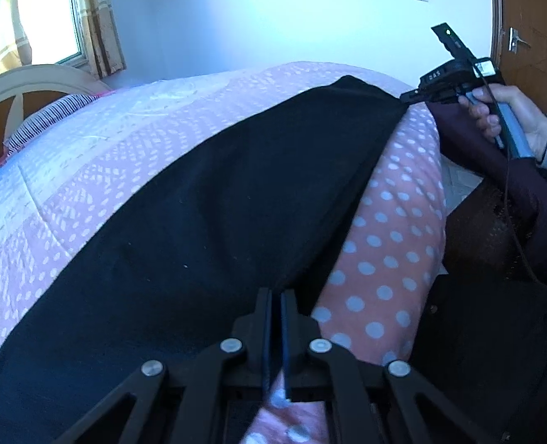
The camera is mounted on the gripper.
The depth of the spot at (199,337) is 11.4 cm.
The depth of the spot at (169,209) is 18.2 cm.
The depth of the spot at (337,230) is 16.3 cm.
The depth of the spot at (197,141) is 27.7 cm.
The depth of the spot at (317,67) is 56.3 cm.
